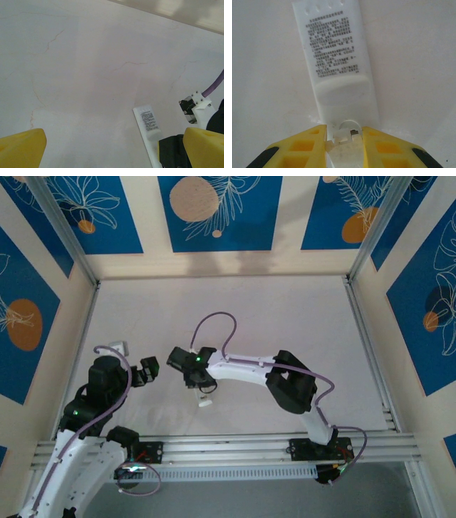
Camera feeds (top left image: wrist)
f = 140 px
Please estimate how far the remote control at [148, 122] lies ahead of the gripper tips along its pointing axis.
0.175 metres.
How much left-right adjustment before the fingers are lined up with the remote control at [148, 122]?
Right 0.081 metres.
